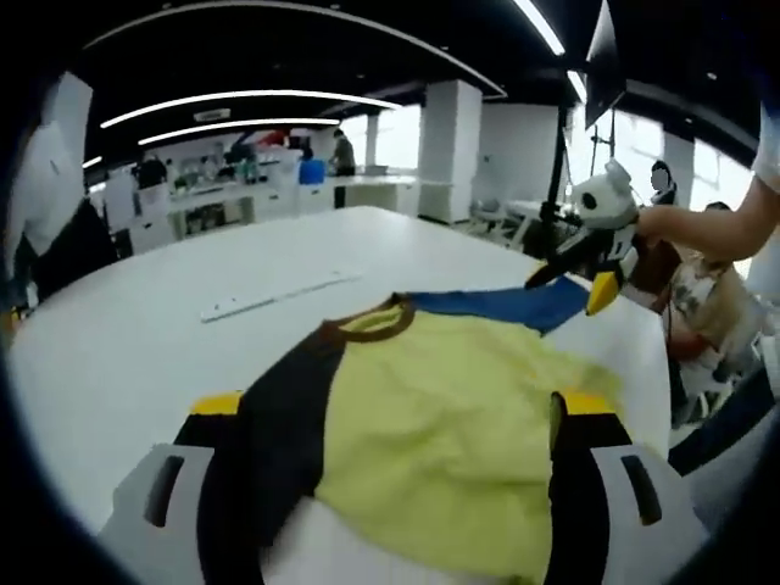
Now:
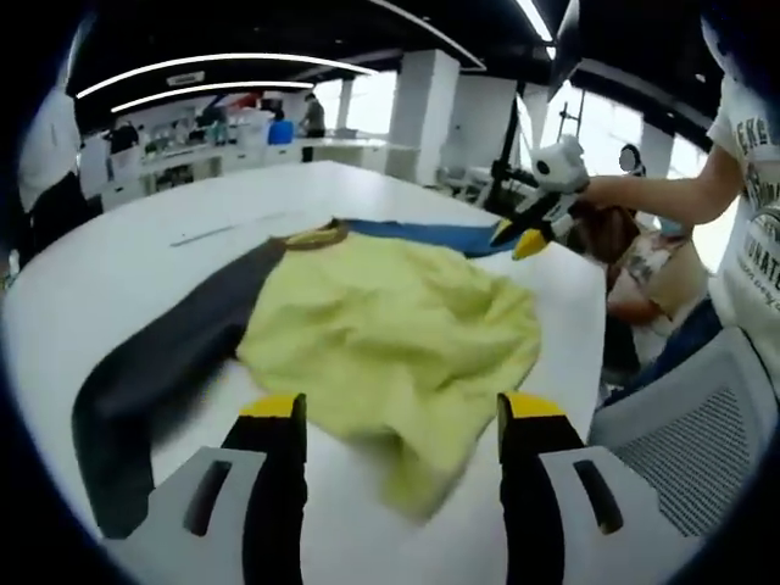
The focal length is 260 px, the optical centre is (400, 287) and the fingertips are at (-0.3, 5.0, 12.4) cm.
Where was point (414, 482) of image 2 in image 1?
out of view
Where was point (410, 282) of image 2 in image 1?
[494, 382]
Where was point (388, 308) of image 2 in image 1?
[479, 424]
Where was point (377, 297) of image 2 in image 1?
[463, 408]
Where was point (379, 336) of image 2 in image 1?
[481, 470]
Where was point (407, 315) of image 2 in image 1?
[502, 431]
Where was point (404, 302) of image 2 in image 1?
[494, 413]
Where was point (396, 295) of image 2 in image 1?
[484, 403]
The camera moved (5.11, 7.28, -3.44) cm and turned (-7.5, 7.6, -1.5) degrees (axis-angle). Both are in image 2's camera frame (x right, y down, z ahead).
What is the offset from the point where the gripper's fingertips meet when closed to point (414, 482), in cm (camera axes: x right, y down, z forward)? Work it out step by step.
Match in image 1: out of view, so can't triangulate
Estimated depth: about 12.4 cm
Right of the camera: about 0.8 cm
Down from the camera: about 11.8 cm
From the fingertips = (right, down, depth) - fingertips = (0.8, 11.8, 12.4) - (-0.3, 5.0, 12.4) = (1.1, 6.8, 0.0) cm
Would closing now pinch that exact spot? no
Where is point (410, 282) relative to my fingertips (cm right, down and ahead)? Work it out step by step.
Match in image 1: (494, 382)
Lens distortion: too large to triangulate
Estimated depth: about 29.6 cm
Right of the camera = (x - centre x) * depth / focal length = (410 - 400) * 29.6 / 260 = 1.1 cm
Down from the camera = (y - centre y) * depth / focal length = (282 - 287) * 29.6 / 260 = -0.6 cm
From the fingertips = (right, down, depth) - fingertips = (1.1, -0.6, 29.6) - (-0.3, 5.0, 12.4) = (1.4, -5.6, 17.2) cm
Would closing now pinch that exact spot? no
